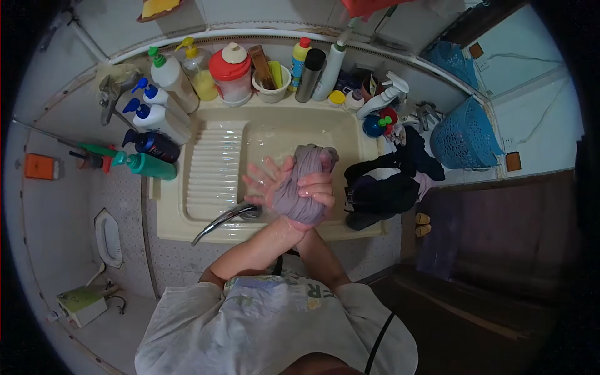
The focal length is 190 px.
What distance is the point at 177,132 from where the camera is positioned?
49.0 cm

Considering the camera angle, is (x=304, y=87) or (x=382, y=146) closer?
(x=304, y=87)

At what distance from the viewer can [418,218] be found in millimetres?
1466

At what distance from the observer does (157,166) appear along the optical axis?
448 mm

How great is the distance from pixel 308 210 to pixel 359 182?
33.1 centimetres

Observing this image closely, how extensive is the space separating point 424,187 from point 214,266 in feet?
2.815

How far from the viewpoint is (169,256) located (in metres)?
1.138

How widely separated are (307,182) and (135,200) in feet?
4.645

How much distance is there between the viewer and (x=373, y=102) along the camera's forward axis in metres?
0.555

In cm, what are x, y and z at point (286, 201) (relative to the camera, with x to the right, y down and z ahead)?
(-1.3, 2.4, 26.7)

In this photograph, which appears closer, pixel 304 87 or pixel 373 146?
pixel 304 87

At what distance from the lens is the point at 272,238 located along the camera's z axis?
32.6 centimetres

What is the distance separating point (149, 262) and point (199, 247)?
47.1 centimetres

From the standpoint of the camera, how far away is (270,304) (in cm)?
24.5

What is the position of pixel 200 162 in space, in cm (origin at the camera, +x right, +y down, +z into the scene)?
(-33.8, -7.4, 61.8)

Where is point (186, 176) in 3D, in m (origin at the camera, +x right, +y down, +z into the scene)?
(-0.377, -0.026, 0.583)

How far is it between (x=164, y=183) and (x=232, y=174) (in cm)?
24.5

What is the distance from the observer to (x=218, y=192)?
60.8cm

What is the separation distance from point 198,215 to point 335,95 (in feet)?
2.039

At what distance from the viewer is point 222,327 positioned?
171 millimetres
